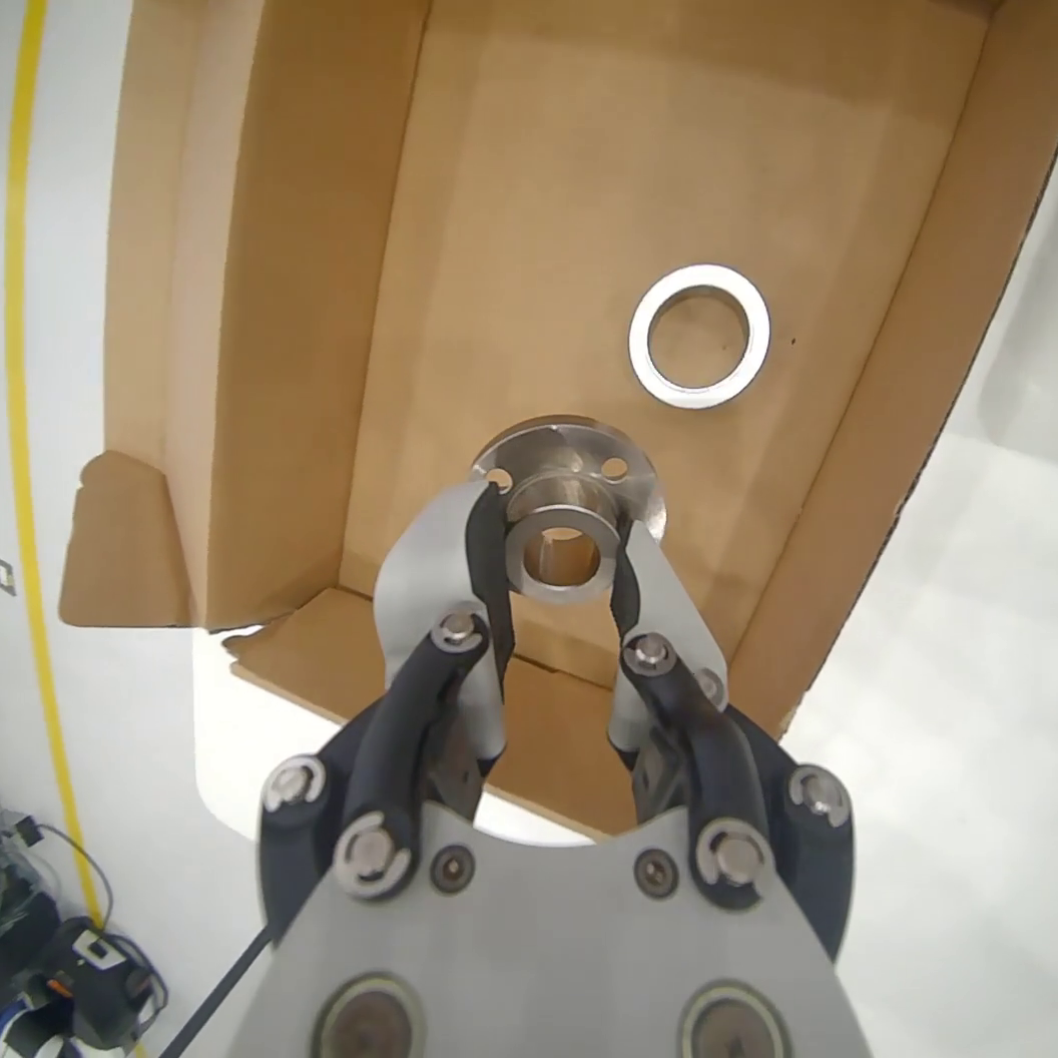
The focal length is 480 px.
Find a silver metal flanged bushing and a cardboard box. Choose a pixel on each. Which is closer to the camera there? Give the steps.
Silver metal flanged bushing: pixel (691, 281), depth ≈ 17.0 cm
Cardboard box: pixel (393, 232), depth ≈ 20.6 cm
Depths: 17.0 < 20.6
Answer: silver metal flanged bushing
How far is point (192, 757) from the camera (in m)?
1.502
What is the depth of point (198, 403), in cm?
20.9
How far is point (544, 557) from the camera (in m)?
0.126
